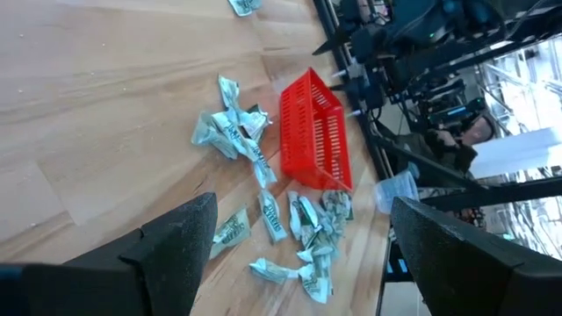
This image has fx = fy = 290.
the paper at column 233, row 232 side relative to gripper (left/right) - left
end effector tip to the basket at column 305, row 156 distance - 23 centimetres
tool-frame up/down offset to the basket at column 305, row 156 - 6 centimetres down
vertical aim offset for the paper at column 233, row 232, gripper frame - 10 centimetres down
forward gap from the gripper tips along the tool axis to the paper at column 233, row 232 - 13 centimetres
